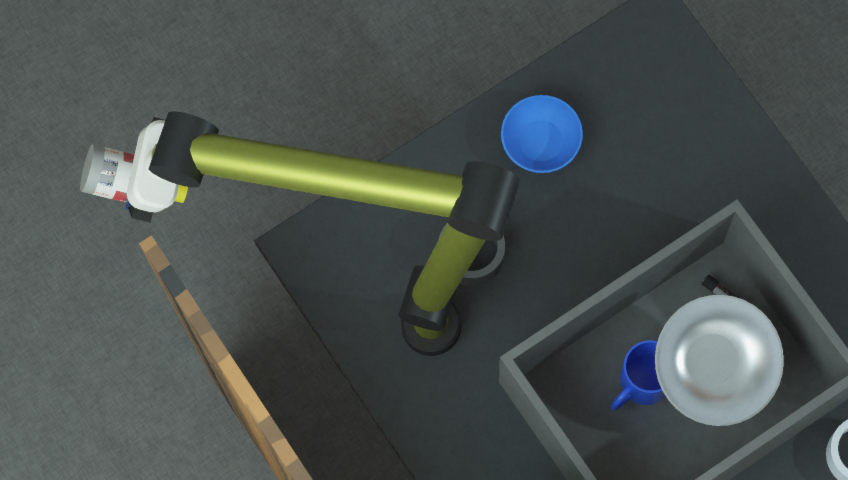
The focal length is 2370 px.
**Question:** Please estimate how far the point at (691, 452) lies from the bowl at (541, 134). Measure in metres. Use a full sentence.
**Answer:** Taking depth into account, the point at (691, 452) and the bowl at (541, 134) are 0.52 meters apart.

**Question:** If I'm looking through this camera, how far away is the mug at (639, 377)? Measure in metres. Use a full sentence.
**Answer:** Judging by eye, the mug at (639, 377) is 3.41 meters from the camera.

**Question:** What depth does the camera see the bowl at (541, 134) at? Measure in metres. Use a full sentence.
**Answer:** The distance between the lens and the bowl at (541, 134) is 3.51 meters.

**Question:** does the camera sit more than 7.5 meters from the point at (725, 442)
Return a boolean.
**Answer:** false

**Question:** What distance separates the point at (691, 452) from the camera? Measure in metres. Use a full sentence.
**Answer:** From the viewpoint of this photo, the point at (691, 452) is 3.38 meters away.

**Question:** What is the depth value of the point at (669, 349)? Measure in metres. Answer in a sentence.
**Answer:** The camera's distance to the point at (669, 349) comes out to 3.31 meters.

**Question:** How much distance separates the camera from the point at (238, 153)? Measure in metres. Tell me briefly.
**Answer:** The scene depth at the point at (238, 153) is 2.80 meters.

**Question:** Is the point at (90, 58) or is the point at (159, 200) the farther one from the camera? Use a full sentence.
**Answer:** Comparing the point at (159, 200) and the point at (90, 58), the more distant object is the point at (90, 58).

